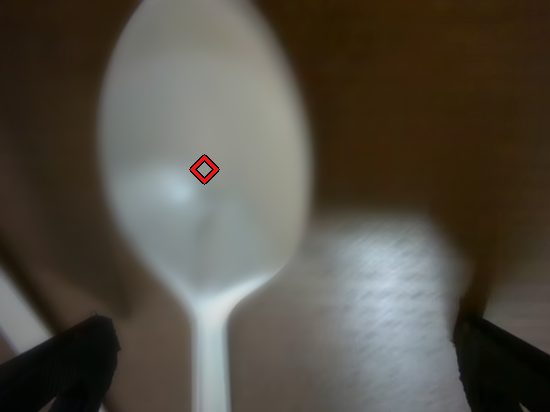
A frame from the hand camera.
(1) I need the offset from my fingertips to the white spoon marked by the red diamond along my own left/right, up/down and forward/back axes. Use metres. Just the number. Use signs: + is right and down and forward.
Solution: [-0.015, -0.046, -0.001]
